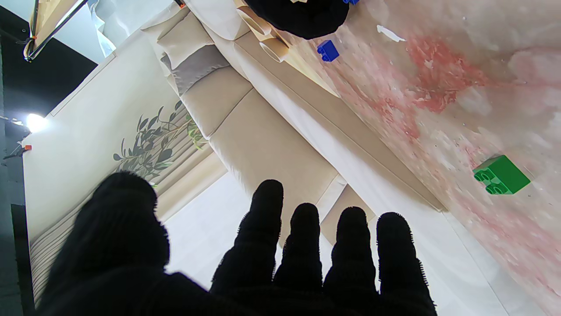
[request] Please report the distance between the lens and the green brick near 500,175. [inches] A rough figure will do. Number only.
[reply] 9
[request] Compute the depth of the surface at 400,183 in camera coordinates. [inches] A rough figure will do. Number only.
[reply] 20
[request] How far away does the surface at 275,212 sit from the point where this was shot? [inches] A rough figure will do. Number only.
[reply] 5
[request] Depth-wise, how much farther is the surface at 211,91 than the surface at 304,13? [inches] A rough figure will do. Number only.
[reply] 19
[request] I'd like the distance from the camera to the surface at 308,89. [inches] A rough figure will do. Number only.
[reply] 26
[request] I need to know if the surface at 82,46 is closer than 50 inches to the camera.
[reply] No
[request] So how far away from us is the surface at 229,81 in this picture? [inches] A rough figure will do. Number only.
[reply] 29
